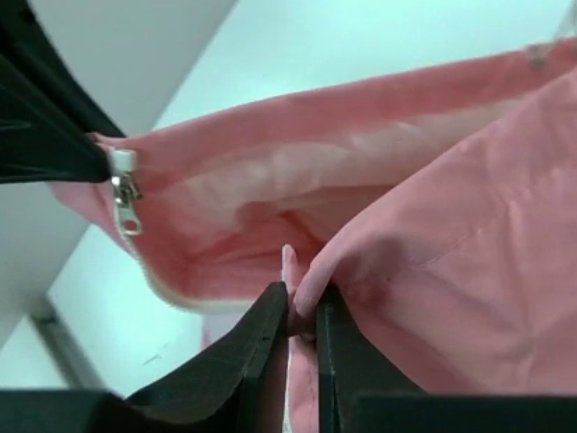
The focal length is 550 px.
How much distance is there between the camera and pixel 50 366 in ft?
2.316

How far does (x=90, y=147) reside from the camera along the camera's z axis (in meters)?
0.231

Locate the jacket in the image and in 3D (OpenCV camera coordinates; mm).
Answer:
(310, 289), at (6, 18, 134)

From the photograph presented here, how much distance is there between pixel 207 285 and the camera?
0.798 feet

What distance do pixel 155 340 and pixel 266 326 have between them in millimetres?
542

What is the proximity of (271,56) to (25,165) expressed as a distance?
490 mm

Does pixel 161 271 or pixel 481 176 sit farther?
pixel 161 271

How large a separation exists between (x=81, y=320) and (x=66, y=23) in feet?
1.212

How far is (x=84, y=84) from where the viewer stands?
2.359 feet

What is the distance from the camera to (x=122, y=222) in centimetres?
23.5

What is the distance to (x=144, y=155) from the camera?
0.226 meters

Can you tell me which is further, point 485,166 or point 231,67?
point 231,67

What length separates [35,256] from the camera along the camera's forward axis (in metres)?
0.769

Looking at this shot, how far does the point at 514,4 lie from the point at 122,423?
562 millimetres

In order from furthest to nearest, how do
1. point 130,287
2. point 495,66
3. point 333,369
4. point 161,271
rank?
point 130,287, point 161,271, point 495,66, point 333,369

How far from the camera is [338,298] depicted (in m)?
0.131

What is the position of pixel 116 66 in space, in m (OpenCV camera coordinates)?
(-0.223, -0.196, 0.734)

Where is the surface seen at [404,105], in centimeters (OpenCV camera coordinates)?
(4.4, -4.2, 20.5)

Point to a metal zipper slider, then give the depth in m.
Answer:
[126, 199], 0.230 m
